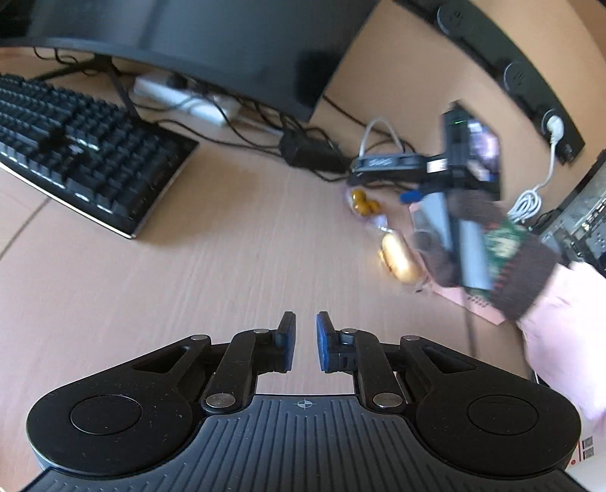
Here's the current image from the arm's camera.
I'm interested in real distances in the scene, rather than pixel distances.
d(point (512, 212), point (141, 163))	64.0 cm.
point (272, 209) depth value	31.0 cm.
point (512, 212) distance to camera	47.8 cm.
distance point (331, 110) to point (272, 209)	22.0 cm.
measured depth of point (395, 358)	8.8 cm.
